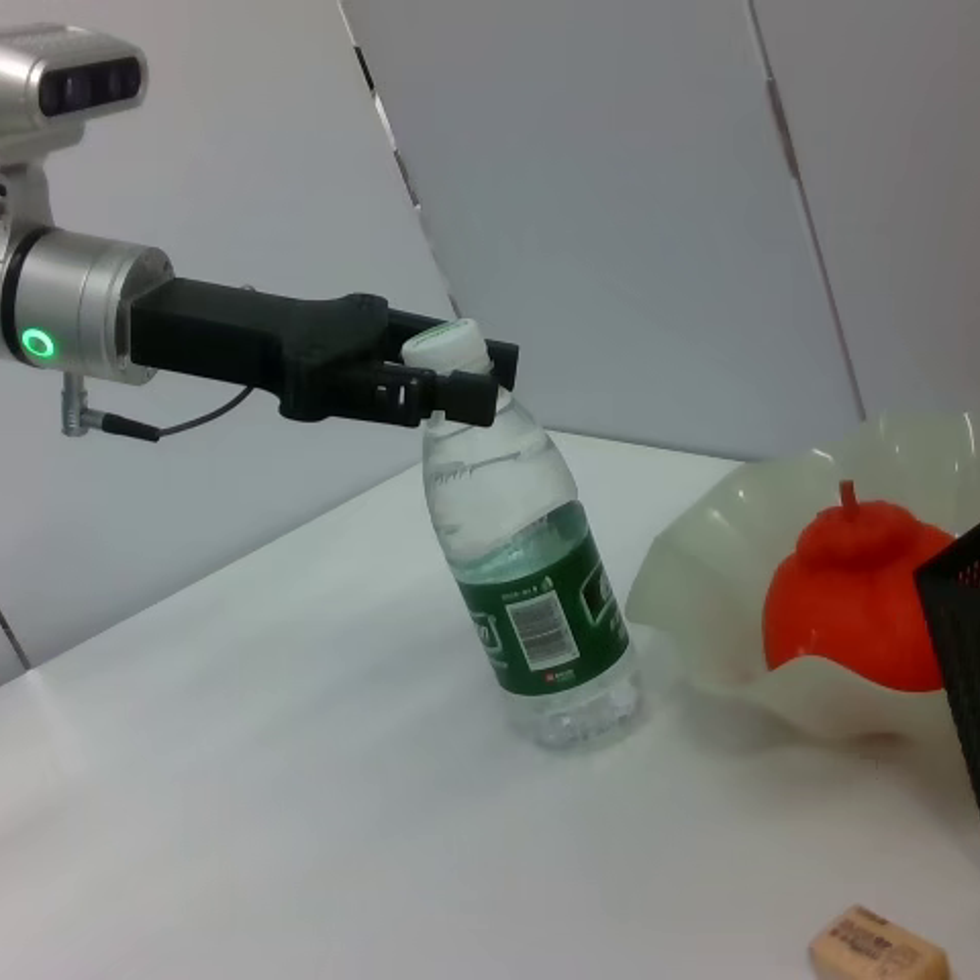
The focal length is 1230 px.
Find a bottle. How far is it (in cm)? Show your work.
Location: (509, 521)
Edge pixels: (476, 427), (589, 744)
Span in the image = sqrt((589 - 476)^2 + (744 - 427)^2) = 337 px
True span: about 14.2 cm
Distance = focal length * true span / span in the image = 1230 * 14.2 / 337 = 51.8 cm
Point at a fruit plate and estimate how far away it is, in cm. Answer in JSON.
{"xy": [950, 468], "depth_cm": 55.4}
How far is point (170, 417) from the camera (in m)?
0.901
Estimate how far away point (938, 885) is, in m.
0.378
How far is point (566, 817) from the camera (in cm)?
47.8
